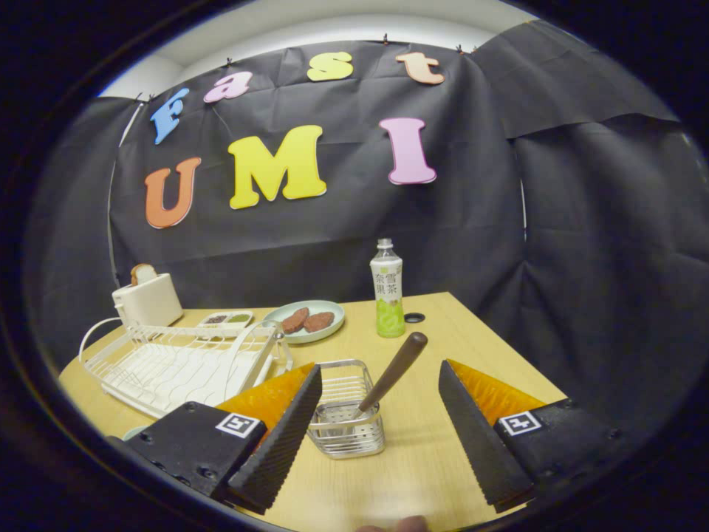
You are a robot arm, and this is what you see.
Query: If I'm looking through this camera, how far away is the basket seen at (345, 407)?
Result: 22.8 centimeters
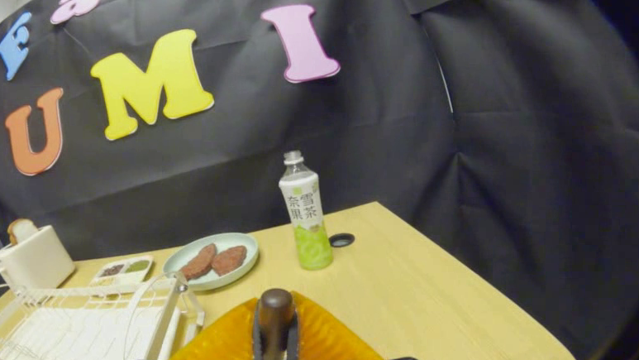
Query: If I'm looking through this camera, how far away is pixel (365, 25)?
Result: 67.2 centimeters
